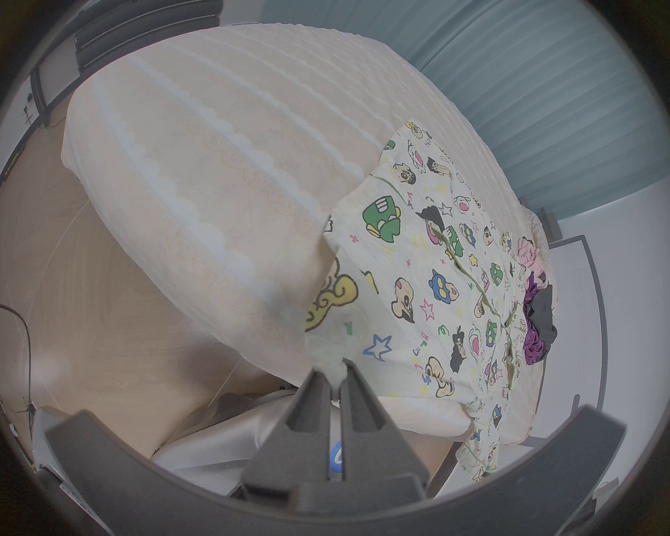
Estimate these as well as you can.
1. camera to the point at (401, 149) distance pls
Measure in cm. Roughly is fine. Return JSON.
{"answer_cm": 24}
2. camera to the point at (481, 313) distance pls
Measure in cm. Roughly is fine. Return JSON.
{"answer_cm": 23}
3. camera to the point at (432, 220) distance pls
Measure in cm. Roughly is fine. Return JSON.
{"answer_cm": 21}
